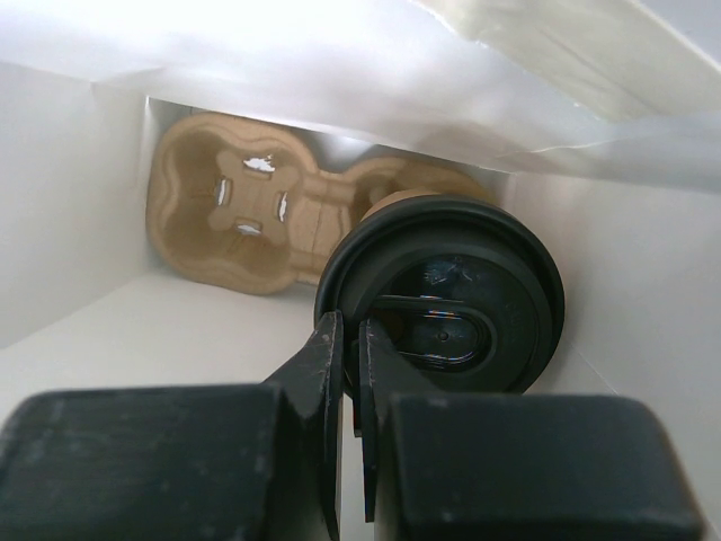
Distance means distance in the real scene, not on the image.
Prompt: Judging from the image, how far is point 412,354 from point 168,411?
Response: 0.125 m

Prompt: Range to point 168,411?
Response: 0.033 m

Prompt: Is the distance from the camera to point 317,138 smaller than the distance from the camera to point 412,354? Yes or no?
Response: no

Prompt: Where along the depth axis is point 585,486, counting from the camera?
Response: 0.030 m

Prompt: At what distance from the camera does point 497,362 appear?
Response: 0.149 m

